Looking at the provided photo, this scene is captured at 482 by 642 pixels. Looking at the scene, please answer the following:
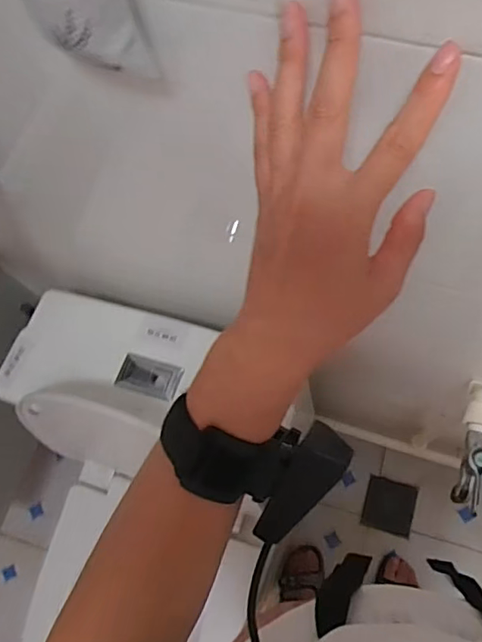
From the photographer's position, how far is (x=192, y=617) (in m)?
0.320

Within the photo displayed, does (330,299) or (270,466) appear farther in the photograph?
(270,466)

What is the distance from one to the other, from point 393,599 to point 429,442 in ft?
1.996

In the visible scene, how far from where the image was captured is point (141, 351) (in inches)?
30.22

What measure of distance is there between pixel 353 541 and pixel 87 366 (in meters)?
0.888

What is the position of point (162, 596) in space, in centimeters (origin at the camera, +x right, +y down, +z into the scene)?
(-4.1, 15.1, 30.2)

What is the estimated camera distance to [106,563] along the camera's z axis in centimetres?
30.4

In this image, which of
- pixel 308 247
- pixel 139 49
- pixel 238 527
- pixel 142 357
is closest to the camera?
pixel 308 247

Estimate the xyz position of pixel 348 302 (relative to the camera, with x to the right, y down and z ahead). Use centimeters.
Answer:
(5.3, -0.9, 25.5)

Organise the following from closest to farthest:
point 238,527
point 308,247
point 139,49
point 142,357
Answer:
point 308,247 < point 139,49 < point 142,357 < point 238,527

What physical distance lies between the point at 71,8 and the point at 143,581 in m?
0.284

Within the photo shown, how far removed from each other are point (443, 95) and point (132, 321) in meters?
0.602

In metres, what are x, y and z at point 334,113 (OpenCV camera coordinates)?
(0.043, -0.093, 0.234)

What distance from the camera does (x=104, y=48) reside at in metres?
0.271

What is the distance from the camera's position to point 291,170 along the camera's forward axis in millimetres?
257

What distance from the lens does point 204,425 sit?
27.8cm

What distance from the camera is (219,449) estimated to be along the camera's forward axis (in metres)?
0.277

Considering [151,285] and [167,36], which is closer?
[167,36]

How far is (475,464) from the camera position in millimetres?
557

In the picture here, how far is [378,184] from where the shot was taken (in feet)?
0.786

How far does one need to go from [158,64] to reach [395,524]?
4.091ft

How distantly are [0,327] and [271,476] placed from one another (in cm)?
82.8
